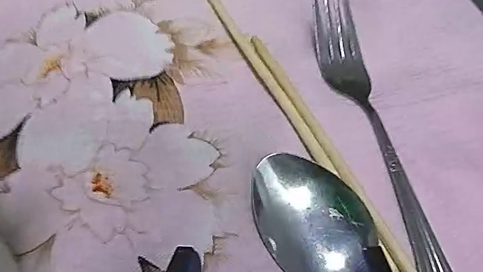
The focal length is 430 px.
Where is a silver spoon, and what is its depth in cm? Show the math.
Pixel: (316, 228)
Edges: (284, 271), (333, 174)
Size in the image = √((333 − 284)² + (271 − 174)²) = 109 px
True size ≈ 3.9 cm
Depth = focal length × true size / size in the image = 430 × 3.9 / 109 = 15.4 cm
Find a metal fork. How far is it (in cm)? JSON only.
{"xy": [336, 36], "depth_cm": 21.6}
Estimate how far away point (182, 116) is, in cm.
17.9
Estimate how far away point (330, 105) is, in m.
0.20
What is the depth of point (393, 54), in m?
0.23
